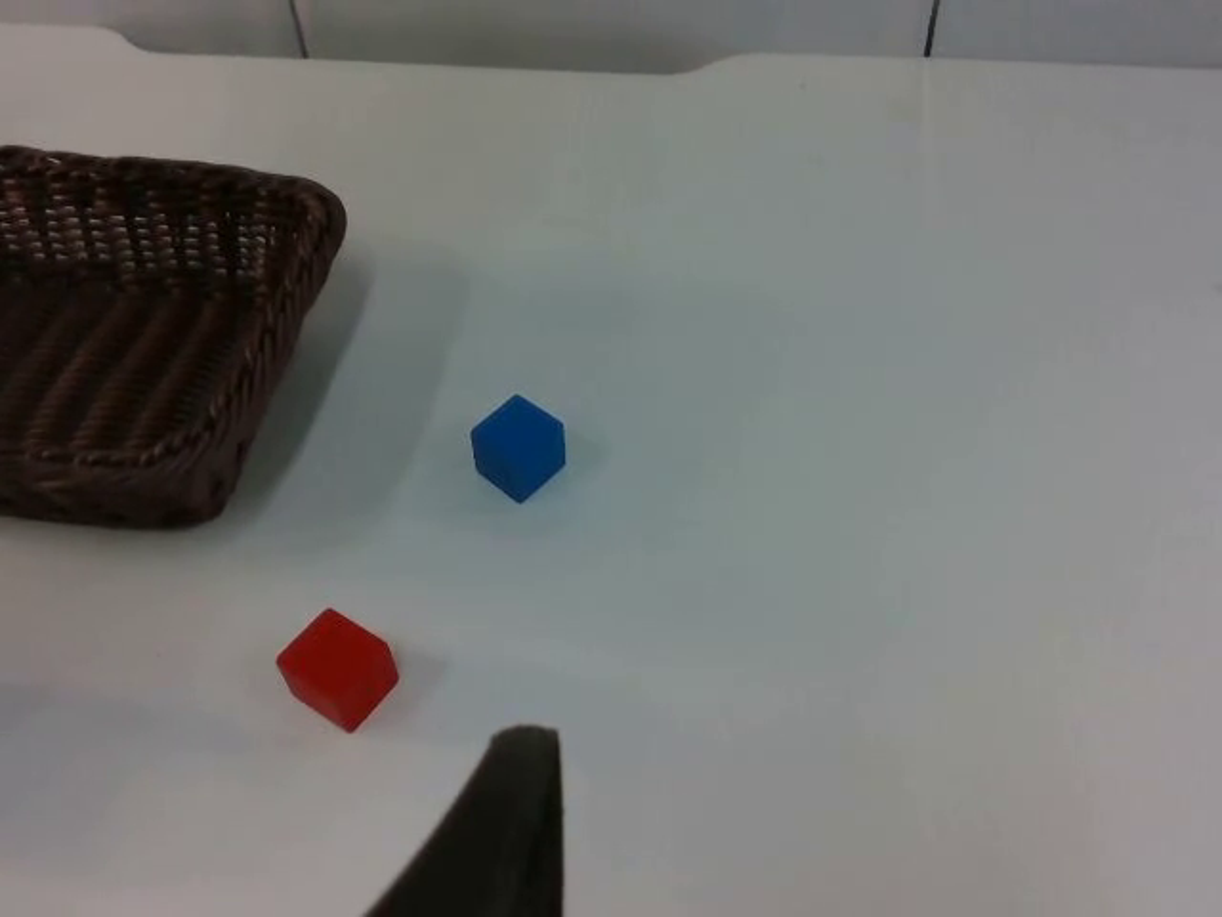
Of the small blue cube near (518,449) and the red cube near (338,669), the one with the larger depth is the small blue cube.
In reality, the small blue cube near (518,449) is 4.0 cm wide.
